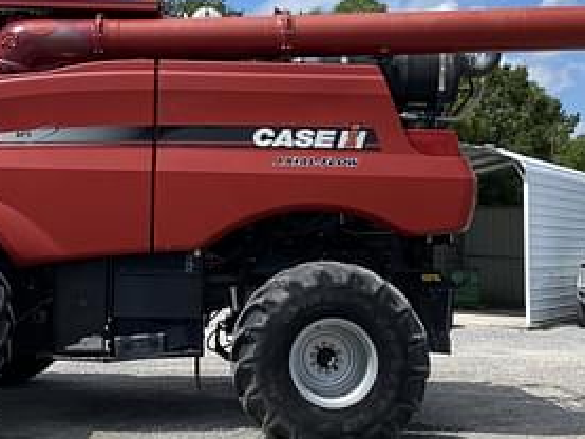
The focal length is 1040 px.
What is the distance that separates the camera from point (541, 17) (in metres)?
8.12

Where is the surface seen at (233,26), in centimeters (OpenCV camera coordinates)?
(-45, -148, 790)

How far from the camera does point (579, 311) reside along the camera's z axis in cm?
2187

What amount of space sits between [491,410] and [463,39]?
3.33m

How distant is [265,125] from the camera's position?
7528mm

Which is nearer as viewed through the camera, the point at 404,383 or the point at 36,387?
the point at 404,383

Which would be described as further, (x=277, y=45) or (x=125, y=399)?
(x=125, y=399)

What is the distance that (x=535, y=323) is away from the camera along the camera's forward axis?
1969cm

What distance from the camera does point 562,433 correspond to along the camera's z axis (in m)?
8.19

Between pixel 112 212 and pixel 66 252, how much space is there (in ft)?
1.48

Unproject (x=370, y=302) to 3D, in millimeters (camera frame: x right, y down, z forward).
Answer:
(537, 574, 7205)

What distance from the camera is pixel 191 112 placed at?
24.6ft

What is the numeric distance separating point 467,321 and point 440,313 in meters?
12.6

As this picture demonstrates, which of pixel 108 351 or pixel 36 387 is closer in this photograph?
pixel 108 351

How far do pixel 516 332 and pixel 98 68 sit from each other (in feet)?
41.2

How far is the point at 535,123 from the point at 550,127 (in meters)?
0.81

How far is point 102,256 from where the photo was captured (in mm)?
7585

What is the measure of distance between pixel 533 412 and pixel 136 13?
4.84 meters

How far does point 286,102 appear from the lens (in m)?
7.57

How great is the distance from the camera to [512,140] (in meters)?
39.2

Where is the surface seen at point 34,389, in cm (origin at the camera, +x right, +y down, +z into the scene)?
(-244, 161, 979)
